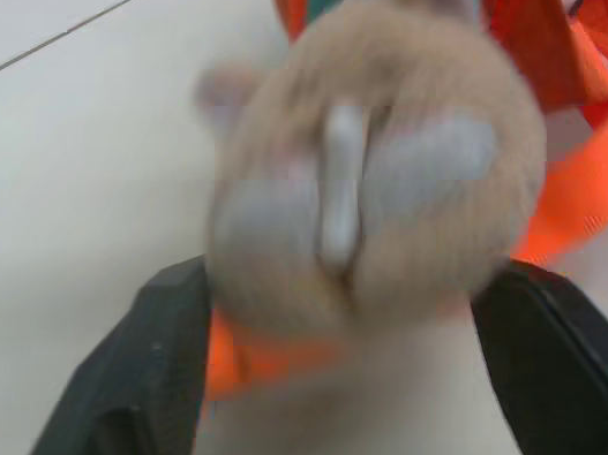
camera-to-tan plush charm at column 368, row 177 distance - 7 cm
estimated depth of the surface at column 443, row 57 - 8 cm
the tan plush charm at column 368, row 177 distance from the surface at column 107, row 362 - 5 cm
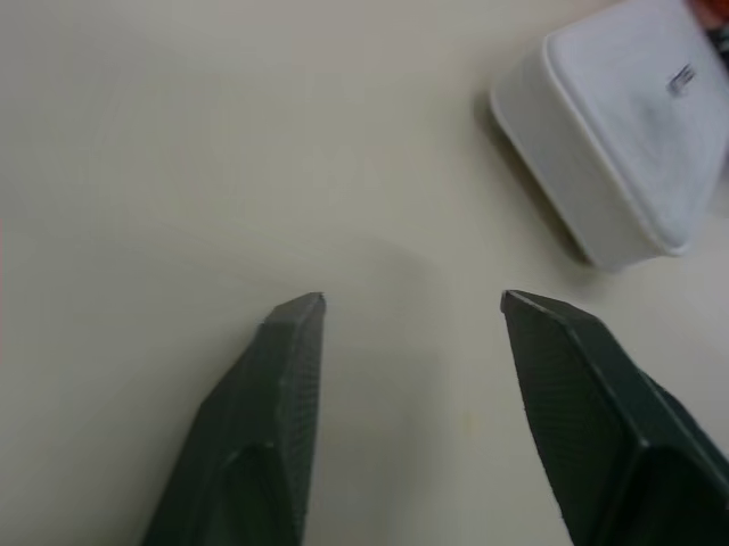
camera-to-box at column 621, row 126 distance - 14 cm
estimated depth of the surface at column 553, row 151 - 14 cm
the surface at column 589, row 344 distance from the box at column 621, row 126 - 10 cm
